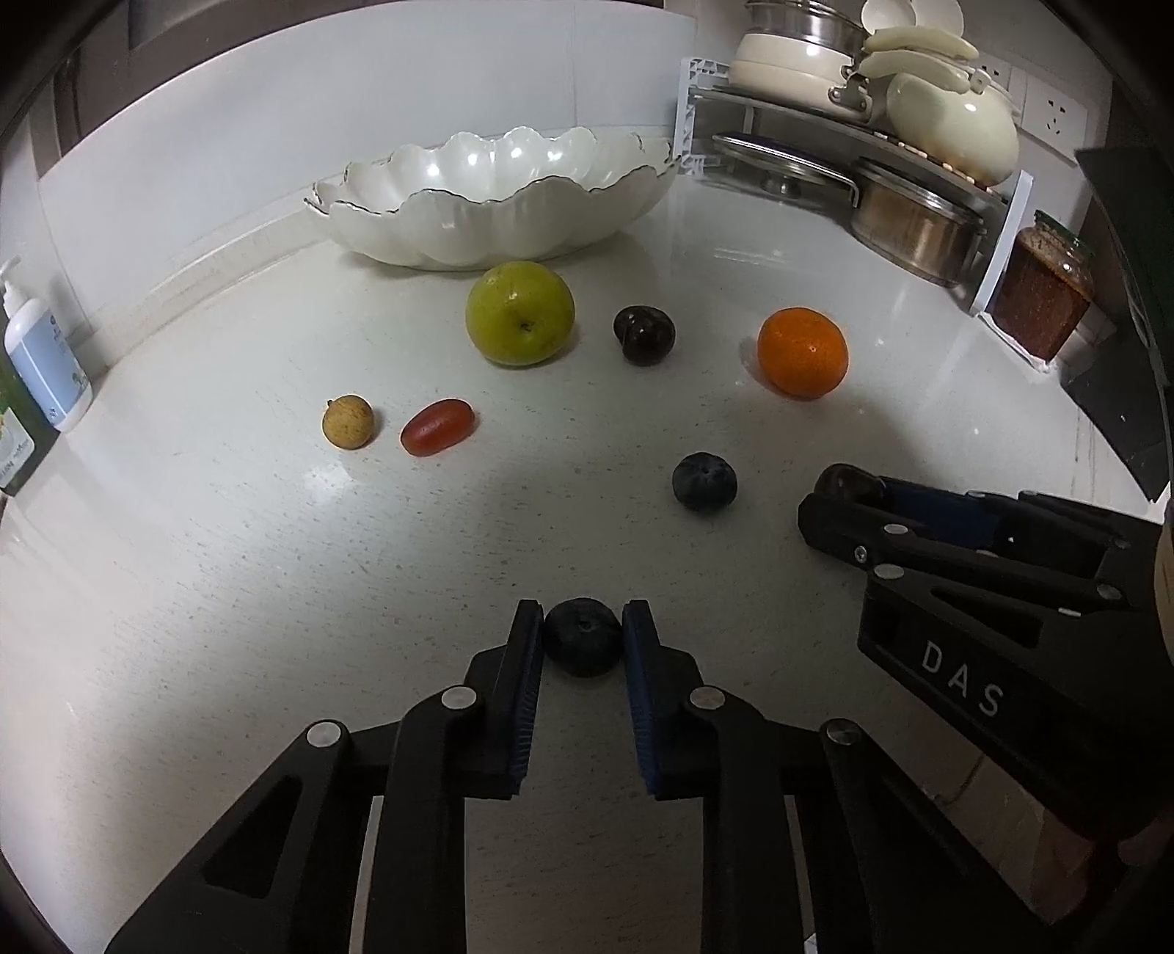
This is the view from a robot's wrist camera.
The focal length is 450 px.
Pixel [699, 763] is five centimetres above the counter.
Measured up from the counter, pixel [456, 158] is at five centimetres.
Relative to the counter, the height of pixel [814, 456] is zero centimetres.
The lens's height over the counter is thirteen centimetres.
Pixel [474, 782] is five centimetres above the counter.
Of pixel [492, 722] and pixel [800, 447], pixel [492, 722] is higher.
